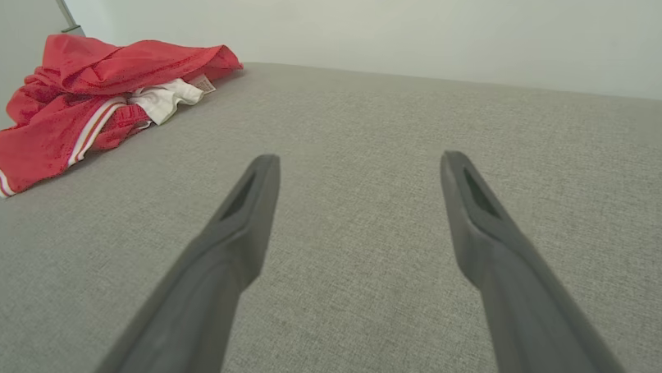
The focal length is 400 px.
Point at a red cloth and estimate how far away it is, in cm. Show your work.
Location: (74, 117)
Opposite edges: (73, 36), (123, 140)
Apparent span = √((123 - 73)² + (140 - 36)²) = 115 px
Physical span ≈ 12.4 cm
Distance = focal length · physical span / apparent span = 400 · 12.4 / 115 = 43.1 cm
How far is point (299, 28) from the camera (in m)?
0.732
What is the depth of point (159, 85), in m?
0.453
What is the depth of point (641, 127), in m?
0.316
